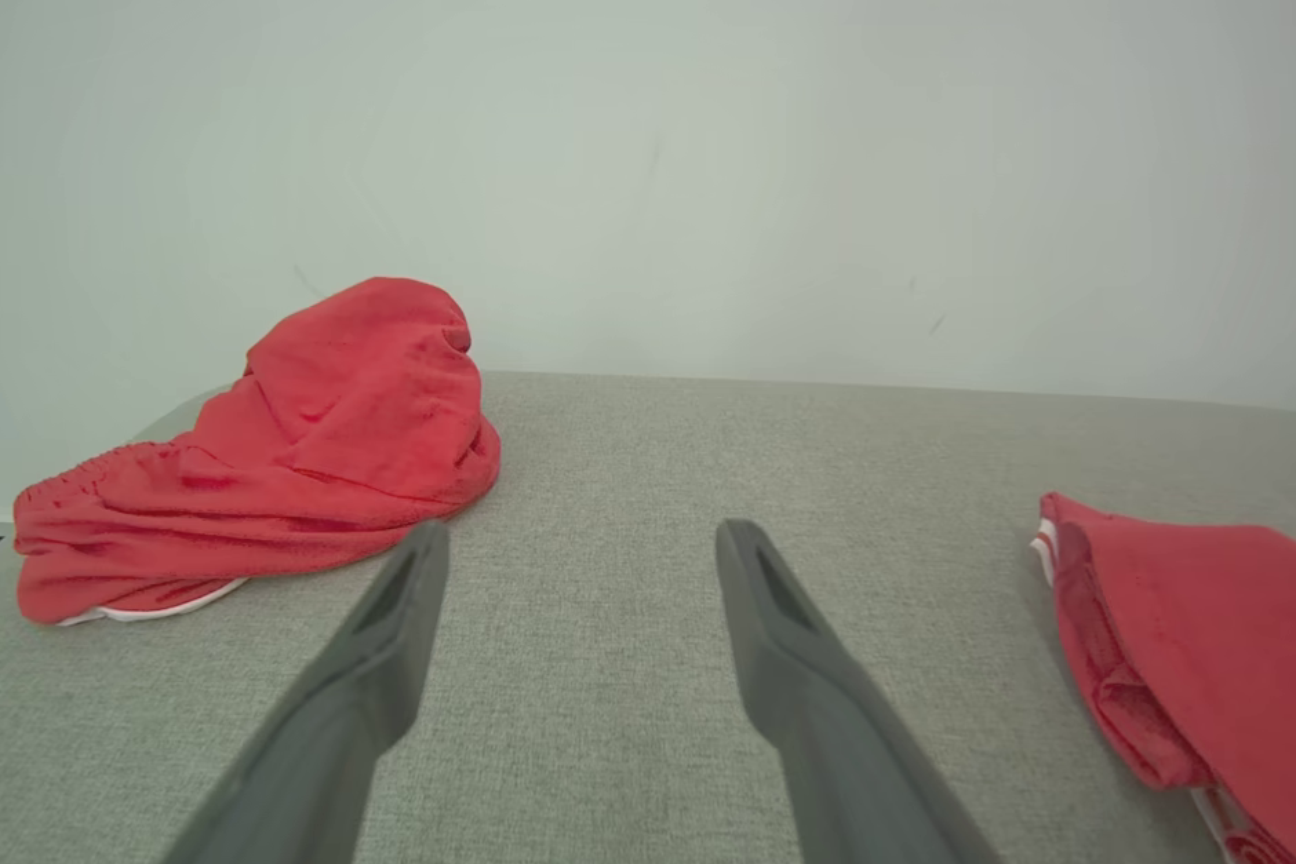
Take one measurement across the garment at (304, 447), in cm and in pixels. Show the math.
Physical size ≈ 20.6 cm
Edges: (19, 579), (476, 368)
Apparent size = √((476 - 19)² + (579 - 368)²) = 503 px
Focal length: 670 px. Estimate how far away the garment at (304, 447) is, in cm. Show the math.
Depth = focal length × physical size / apparent size = 670 × 20.6 / 503 = 27.4 cm
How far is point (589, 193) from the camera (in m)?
0.57
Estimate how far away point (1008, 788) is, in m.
0.20
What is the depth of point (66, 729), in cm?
22.2
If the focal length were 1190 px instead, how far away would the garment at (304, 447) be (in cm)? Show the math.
Depth = focal length × physical size / apparent size = 1190 × 20.6 / 503 = 48.7 cm
